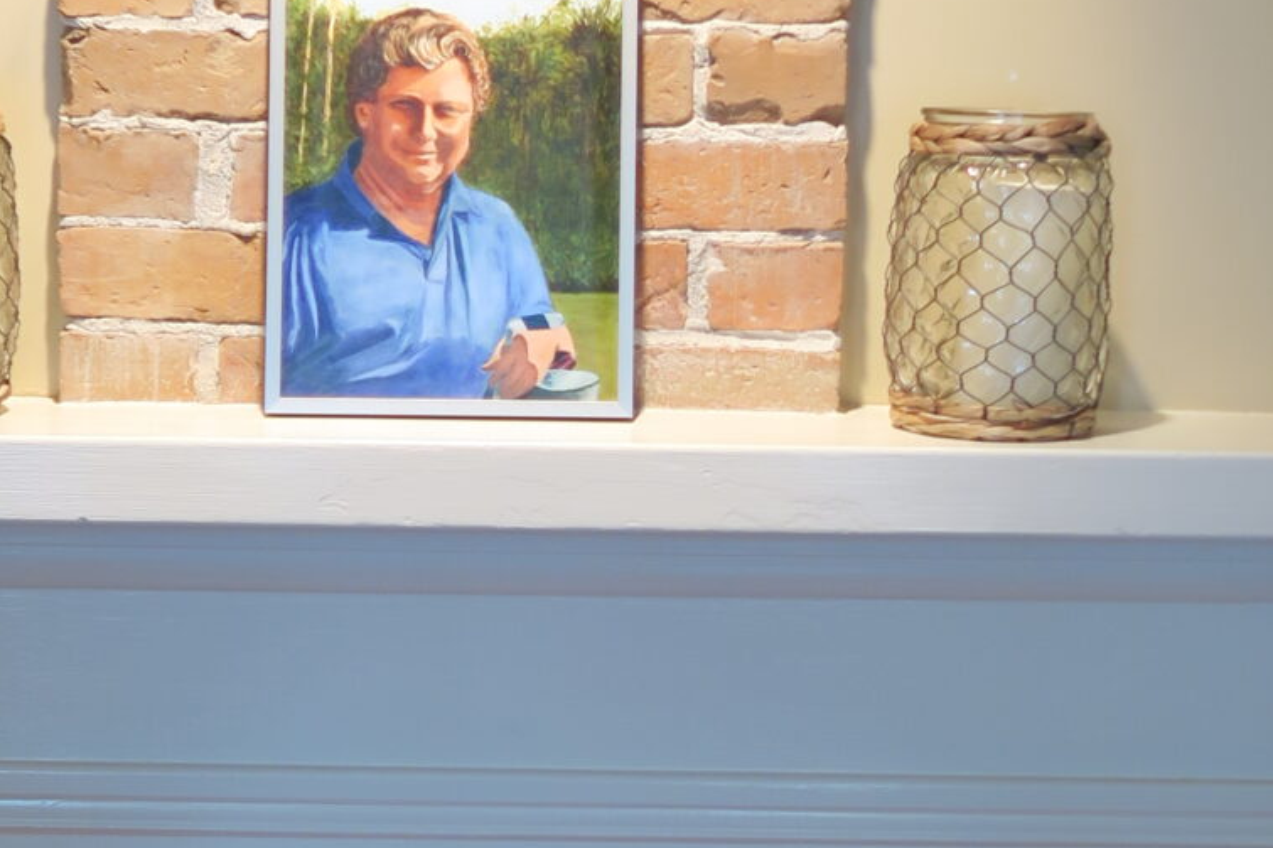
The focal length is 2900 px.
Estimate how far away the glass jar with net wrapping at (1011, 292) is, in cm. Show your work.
Edge pixels: (992, 110), (992, 438)
Real span ≈ 21.3 cm
Apparent span = 438 - 110 = 328 px
Depth = focal length * real span / apparent span = 2900 * 21.3 / 328 = 188.3 cm
